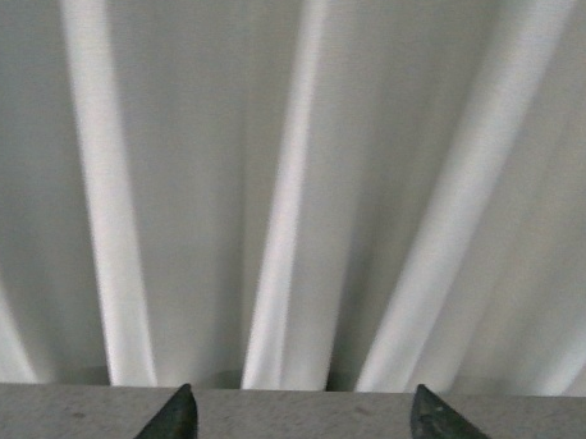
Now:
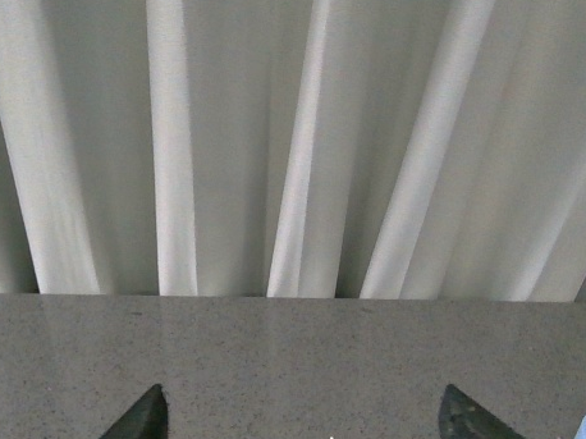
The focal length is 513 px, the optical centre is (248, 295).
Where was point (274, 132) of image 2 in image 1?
[248, 198]
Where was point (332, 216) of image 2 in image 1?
[321, 304]
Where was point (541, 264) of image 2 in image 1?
[584, 358]
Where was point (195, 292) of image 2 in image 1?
[153, 383]
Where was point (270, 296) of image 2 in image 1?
[246, 387]
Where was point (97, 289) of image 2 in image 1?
[33, 378]
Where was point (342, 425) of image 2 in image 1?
out of view
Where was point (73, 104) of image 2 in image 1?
out of view
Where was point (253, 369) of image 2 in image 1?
out of view
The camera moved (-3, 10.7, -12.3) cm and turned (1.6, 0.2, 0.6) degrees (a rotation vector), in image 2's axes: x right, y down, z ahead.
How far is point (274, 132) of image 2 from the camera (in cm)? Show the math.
Same point in image 1: (248, 198)
Lens distortion: small
Corrected for the turn = (248, 198) rotated by (-1.6, -0.2, -0.6) degrees = (245, 213)
Disparity in y = 213 - 132 = 81 px
Pixels from centre = 213 - 295 = -82 px
Depth = (focal length × move down - pixels from centre × move ahead) / disparity = (513 × 10.7 - (-82) × (-12.3)) / 81 = (5489.1 - 1008.6) / 81 = 4480.5 / 81 = 55.3 cm
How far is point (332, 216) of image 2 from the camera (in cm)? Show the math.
Same point in image 1: (321, 304)
Lens distortion: small
Corrected for the turn = (321, 304) rotated by (-1.6, -0.2, -0.6) degrees = (319, 318)
Disparity in y = 318 - 216 = 102 px
Pixels from centre = 318 - 295 = 23 px
Depth = (focal length × move down - pixels from centre × move ahead) / disparity = (513 × 10.7 - 23 × (-12.3)) / 102 = (5489.1 - (-282.9)) / 102 = 5772 / 102 = 56.6 cm
